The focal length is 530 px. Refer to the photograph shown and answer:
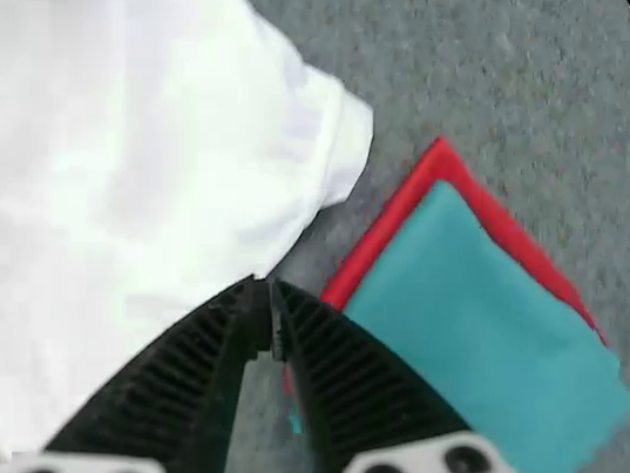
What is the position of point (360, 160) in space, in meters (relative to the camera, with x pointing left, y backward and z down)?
(-0.024, -0.275, -0.040)

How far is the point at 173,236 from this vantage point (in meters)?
0.243

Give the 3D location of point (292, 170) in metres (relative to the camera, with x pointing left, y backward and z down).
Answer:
(0.011, -0.263, -0.033)

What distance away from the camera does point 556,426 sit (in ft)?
0.946

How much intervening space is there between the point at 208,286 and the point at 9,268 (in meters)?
0.082

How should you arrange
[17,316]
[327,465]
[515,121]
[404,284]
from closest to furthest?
[327,465], [17,316], [404,284], [515,121]

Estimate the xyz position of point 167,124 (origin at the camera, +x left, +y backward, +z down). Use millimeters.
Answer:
(67, -239, -50)

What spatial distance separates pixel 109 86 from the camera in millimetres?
228

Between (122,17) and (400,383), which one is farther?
(122,17)

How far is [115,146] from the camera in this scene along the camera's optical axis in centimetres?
23.0

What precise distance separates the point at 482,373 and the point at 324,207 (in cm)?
11.9

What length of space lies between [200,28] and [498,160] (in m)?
0.184

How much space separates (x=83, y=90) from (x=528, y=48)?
25.1 centimetres

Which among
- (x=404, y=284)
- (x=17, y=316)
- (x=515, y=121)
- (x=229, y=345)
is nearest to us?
(x=229, y=345)

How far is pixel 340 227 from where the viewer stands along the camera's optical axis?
0.277 m

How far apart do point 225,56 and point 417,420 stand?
0.204 m

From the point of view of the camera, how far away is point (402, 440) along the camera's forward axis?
85 mm

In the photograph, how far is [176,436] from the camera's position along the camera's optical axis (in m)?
0.085

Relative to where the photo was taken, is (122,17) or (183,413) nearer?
(183,413)

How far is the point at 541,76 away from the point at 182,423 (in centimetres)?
31.3

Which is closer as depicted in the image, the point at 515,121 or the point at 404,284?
the point at 404,284

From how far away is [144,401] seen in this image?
3.62 inches

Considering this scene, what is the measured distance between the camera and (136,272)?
0.238 m
